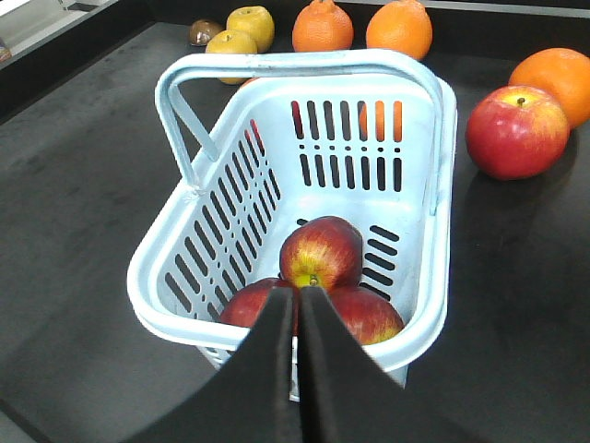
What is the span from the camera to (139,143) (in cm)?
66.5

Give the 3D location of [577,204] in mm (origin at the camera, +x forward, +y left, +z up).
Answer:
(465, -278, 5)

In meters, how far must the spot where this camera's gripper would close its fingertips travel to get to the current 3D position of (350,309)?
0.213

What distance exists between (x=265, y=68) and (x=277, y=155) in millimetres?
217

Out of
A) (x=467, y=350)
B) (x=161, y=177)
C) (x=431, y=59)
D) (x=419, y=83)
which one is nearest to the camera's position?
(x=419, y=83)

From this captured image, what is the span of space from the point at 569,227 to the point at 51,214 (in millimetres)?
594

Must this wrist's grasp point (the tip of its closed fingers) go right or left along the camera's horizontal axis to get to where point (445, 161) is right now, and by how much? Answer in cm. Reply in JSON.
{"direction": "right", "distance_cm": 9.3}

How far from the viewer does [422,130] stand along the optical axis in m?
0.413

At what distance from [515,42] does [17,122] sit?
2.598 feet

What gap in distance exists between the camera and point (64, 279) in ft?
1.637

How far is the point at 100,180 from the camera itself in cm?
61.5

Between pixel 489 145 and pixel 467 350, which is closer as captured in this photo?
pixel 467 350

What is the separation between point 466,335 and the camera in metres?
0.383

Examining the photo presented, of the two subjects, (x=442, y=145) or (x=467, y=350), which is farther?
(x=467, y=350)

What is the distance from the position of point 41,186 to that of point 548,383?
24.89 inches

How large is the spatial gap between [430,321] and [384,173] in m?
0.264

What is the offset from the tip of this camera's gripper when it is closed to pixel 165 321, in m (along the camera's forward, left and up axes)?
(0.146, 0.080, -0.036)

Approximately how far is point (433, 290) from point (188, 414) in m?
0.205

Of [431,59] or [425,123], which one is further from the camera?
[431,59]

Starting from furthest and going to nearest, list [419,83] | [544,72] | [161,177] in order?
1. [161,177]
2. [544,72]
3. [419,83]

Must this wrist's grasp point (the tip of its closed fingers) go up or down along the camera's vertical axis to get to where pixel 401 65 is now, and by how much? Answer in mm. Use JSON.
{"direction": "up", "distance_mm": 104}

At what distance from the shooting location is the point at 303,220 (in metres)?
0.501

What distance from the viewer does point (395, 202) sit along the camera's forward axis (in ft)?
1.595

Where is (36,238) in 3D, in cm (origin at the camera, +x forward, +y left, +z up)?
(55.1, 32.3, -3.5)

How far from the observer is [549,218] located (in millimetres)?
457

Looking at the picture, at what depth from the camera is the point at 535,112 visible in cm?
43.8

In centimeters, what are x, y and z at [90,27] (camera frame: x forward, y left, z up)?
(87.3, 40.8, 35.1)
